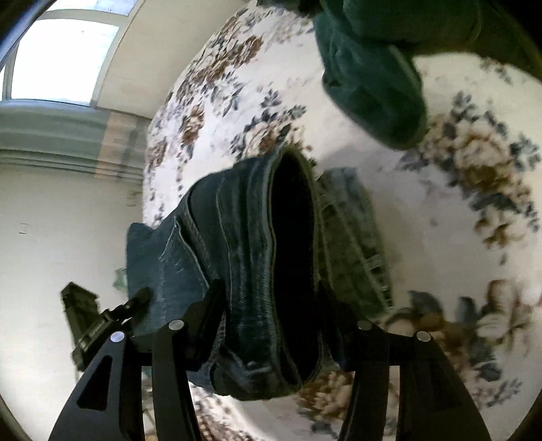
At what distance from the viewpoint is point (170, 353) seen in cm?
5.6

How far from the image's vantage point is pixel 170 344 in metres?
0.061

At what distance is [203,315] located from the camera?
0.083 meters

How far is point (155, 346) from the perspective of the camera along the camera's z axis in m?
0.058

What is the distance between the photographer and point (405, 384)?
0.043 meters

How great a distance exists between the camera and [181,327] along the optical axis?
0.072 m
